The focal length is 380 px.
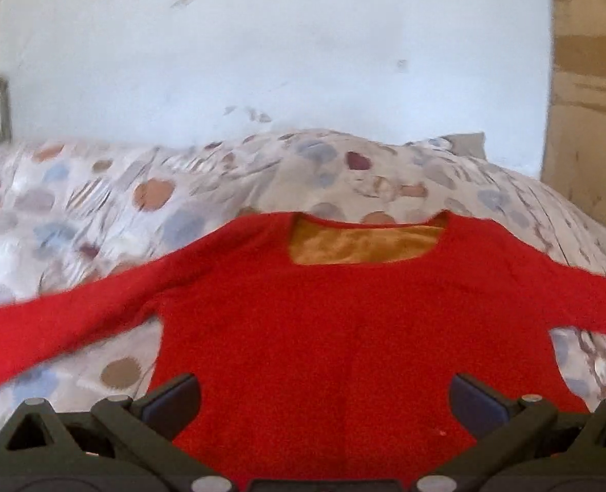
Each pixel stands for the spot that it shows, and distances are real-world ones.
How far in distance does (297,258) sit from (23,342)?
1.013 ft

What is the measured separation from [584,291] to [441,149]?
807mm

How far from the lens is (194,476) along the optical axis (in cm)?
5.9

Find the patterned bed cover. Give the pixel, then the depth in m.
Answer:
[79, 217], 0.488 m

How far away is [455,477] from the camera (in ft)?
0.184

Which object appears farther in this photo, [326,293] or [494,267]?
[494,267]

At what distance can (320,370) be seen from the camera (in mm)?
268

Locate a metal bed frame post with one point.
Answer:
(0, 104)

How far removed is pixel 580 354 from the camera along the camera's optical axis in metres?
0.293

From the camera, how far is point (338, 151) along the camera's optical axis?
0.592 metres

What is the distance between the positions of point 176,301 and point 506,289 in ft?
1.092

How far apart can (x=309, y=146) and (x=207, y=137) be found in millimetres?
893

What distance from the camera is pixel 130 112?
132.3cm

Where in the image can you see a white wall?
(269, 43)

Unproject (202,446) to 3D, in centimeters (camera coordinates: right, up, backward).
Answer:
(-6.7, -12.7, -21.6)

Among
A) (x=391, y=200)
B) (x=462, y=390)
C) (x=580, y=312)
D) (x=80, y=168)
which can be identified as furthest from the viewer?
(x=80, y=168)

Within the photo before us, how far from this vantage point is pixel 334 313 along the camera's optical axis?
328mm

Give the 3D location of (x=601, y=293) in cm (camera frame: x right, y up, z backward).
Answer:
(35.3, -4.8, -35.2)

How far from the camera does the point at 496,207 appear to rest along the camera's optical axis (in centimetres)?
53.1

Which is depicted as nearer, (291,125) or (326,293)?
(326,293)
